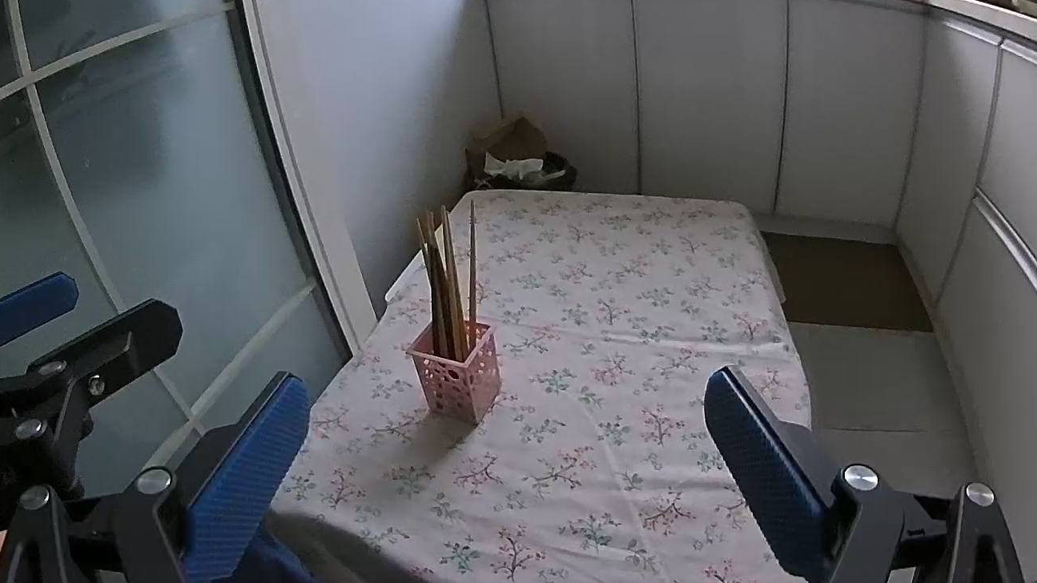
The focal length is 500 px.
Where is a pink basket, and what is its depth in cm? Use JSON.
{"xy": [456, 387], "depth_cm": 52.7}
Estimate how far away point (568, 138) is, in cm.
138.3
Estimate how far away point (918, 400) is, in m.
0.727
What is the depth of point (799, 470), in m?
0.072
